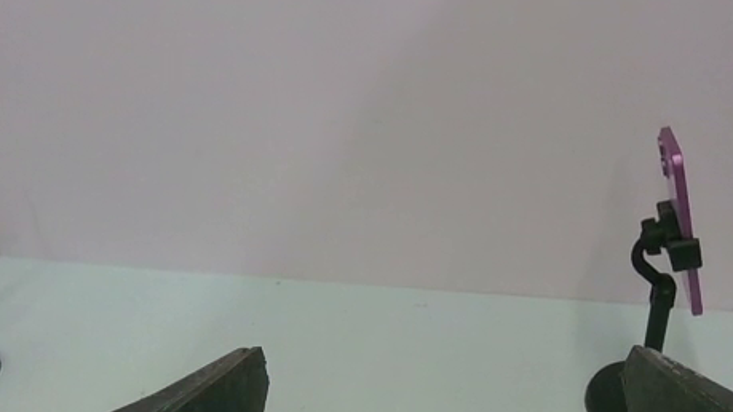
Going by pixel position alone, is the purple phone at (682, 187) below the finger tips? No.
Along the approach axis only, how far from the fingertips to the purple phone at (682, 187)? About 26.4 cm.
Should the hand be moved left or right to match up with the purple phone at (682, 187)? Right.
